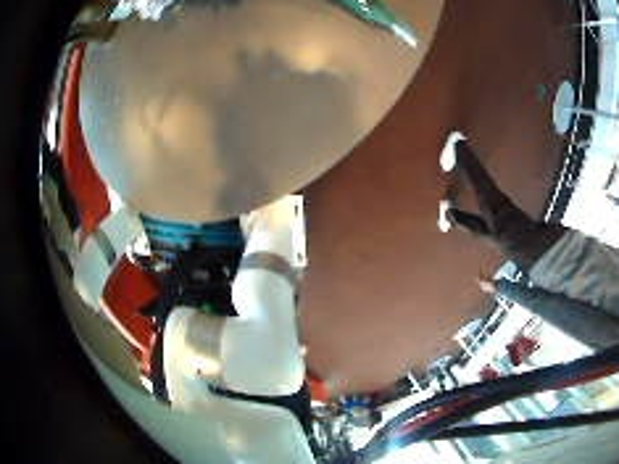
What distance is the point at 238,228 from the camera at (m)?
~0.486 metres.

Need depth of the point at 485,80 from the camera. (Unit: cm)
~64.6 centimetres.

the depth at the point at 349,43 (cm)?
~19.7 centimetres.

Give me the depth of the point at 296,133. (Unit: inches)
~11.2 inches.

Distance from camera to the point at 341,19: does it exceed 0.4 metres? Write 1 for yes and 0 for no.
0

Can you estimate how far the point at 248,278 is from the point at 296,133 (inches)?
~8.7 inches.

